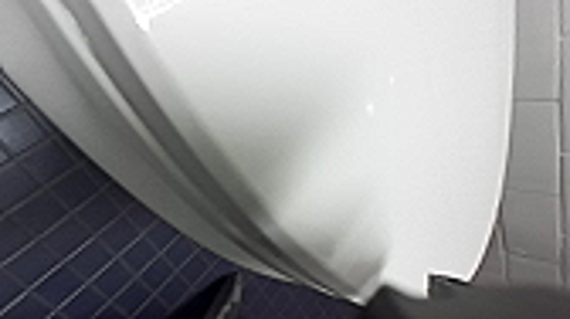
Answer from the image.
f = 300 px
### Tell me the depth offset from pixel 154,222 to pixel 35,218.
-11.4cm

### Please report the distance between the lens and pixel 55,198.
44.7cm

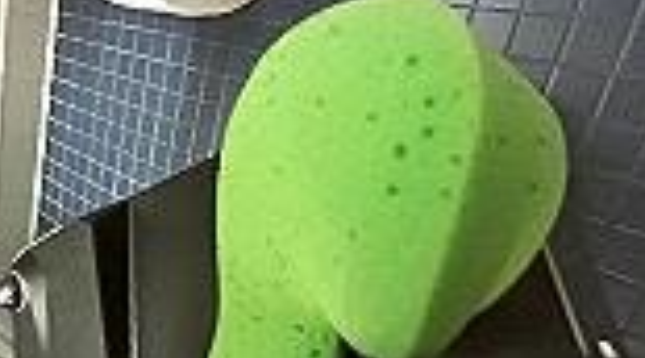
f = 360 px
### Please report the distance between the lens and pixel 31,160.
92.2cm

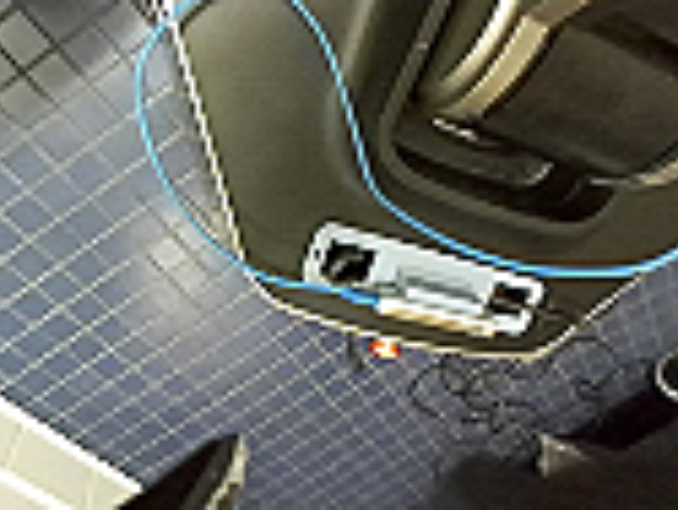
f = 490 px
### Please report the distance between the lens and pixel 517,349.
45.7cm

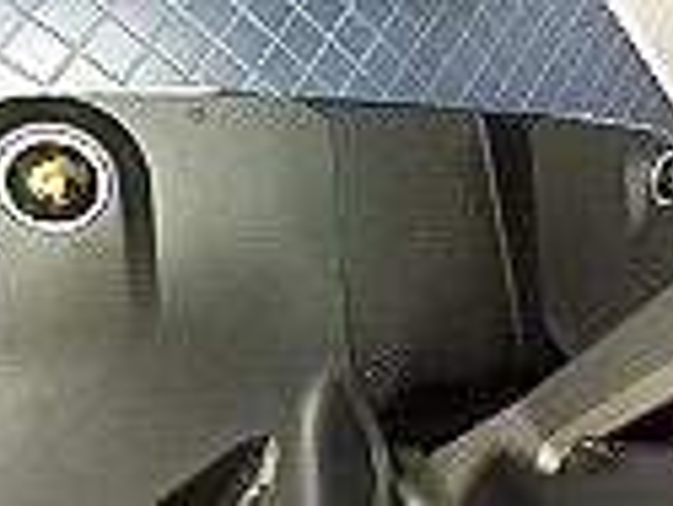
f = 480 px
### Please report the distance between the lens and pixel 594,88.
85.0cm

